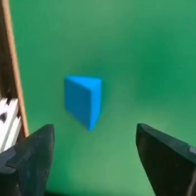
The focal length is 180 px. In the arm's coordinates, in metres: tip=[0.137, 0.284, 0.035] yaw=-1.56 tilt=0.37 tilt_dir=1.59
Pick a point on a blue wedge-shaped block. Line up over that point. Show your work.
Blue wedge-shaped block: at (83, 101)
Where the gripper would land: (111, 108)
Gap right in the picture ≈ -0.016 m
Gap up in the picture ≈ 0.009 m
Picture right, in the arm's axes = (cos(yaw), sin(yaw)) = (cos(-1.56), sin(-1.56)) = (0.011, -1.000)
Picture up, in the arm's axes = (-sin(yaw), cos(yaw)) = (1.000, 0.011)
Move = gap right × picture right + gap up × picture up = -0.016 × (0.011, -1.000) + 0.009 × (1.000, 0.011) = (0.009, 0.016) m
Goal = tip + move = (0.137, 0.284) + (0.009, 0.016) = (0.146, 0.300) m
Distance to move = √(0.009² + 0.016²) = 0.018 m
Lined up already (within 0.02 m)? 0.018 < 0.02, so yes
